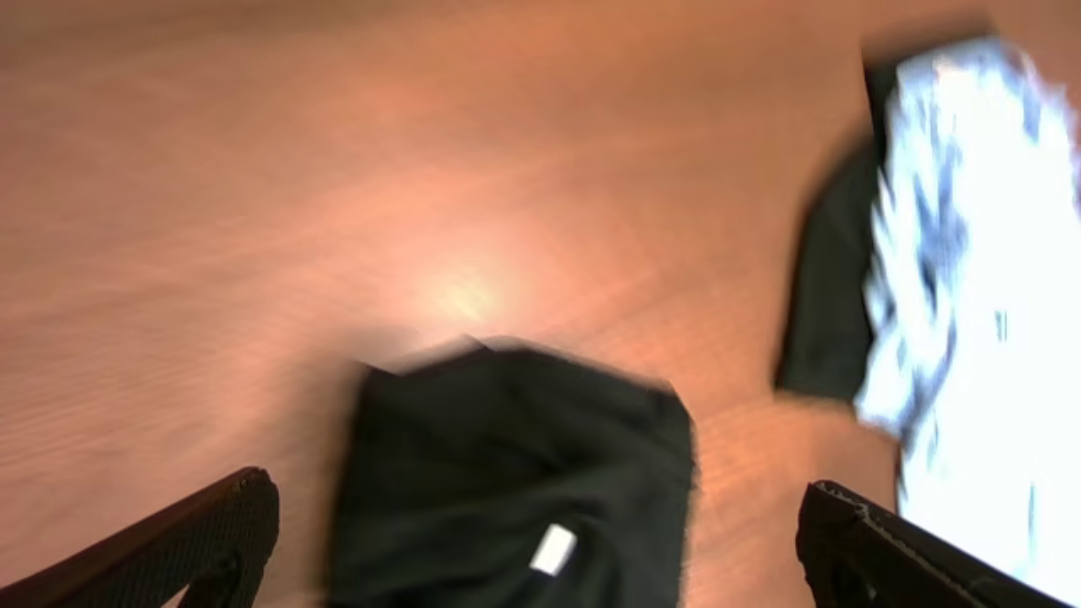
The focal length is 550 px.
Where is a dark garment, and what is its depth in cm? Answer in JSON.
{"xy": [512, 441], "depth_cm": 33.8}
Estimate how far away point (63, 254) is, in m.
0.334
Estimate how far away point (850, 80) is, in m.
0.521
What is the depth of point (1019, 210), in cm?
52.3
